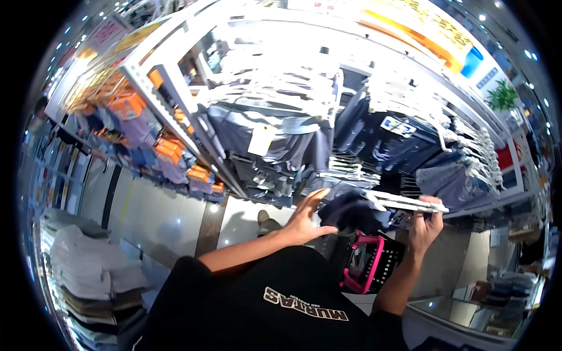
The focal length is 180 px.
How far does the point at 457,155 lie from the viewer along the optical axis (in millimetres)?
394

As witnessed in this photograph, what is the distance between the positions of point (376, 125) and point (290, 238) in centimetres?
38.1

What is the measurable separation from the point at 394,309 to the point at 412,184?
66.2cm

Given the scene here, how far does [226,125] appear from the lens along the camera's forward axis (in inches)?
16.00

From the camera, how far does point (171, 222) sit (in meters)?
1.590

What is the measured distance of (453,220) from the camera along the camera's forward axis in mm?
1808

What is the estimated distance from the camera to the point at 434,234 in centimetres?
27.3

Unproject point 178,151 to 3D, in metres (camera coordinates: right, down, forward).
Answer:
(-0.423, -0.132, 0.557)

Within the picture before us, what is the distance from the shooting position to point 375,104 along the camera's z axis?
36.3 cm

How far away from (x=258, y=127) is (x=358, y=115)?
0.273 metres

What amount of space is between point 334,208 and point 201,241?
158.6cm

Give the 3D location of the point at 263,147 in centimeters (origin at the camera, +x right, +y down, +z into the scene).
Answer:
(-7.4, -10.1, 43.8)

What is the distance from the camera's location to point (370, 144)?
1.766 feet

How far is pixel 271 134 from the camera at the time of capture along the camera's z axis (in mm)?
410

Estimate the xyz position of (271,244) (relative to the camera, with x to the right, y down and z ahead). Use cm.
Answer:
(-4.9, 13.0, 39.5)

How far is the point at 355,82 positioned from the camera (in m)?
0.460
